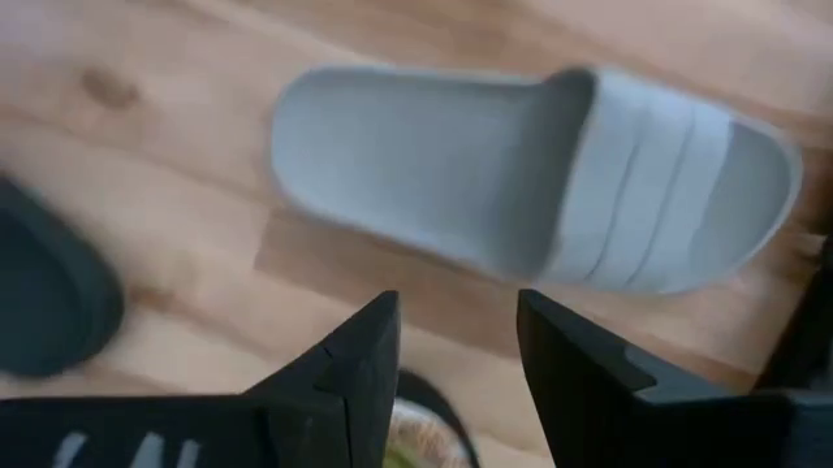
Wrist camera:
fingertip aim correction toward the light grey slide near 586,177	54 millimetres to the right, then 18 millimetres up
end effector to the light grey slide near 586,177 axial	71 millimetres
